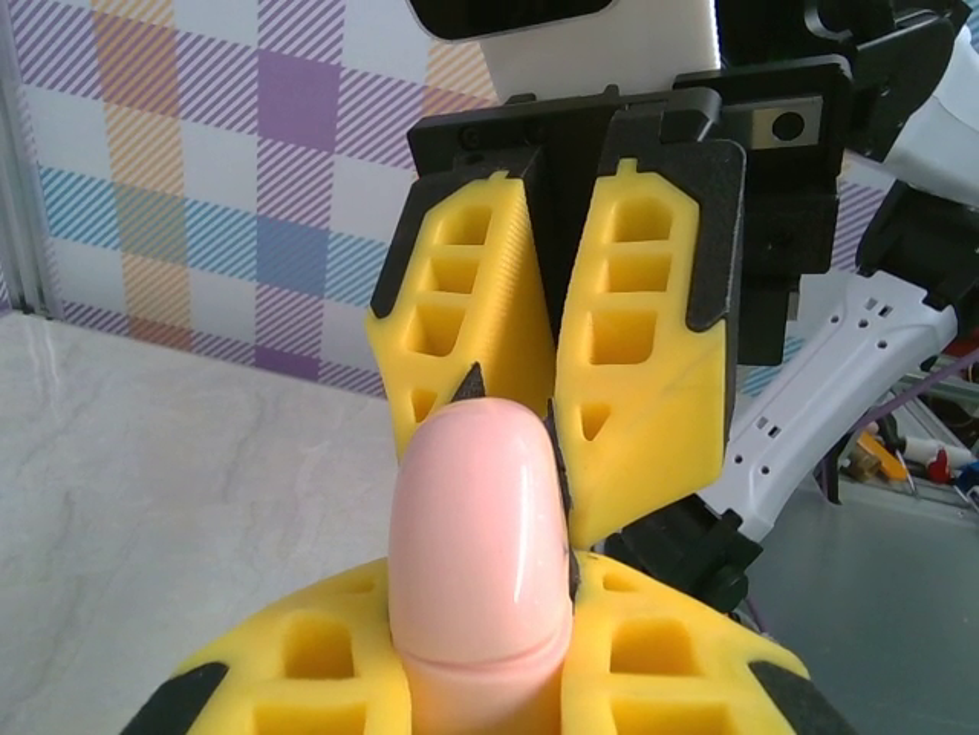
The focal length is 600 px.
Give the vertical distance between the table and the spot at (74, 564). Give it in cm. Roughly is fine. 0 cm.
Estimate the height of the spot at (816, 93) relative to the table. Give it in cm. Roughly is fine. 41 cm.
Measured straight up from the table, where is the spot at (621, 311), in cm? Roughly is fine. 37 cm.
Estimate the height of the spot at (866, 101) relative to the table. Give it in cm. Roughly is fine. 41 cm.
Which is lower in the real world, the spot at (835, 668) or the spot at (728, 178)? The spot at (835, 668).
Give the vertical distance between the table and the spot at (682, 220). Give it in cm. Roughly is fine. 39 cm.
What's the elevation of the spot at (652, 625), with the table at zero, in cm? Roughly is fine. 36 cm.
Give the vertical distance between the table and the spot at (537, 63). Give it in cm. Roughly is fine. 40 cm.
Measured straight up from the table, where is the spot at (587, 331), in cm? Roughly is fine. 37 cm.
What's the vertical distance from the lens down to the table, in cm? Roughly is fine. 41 cm.
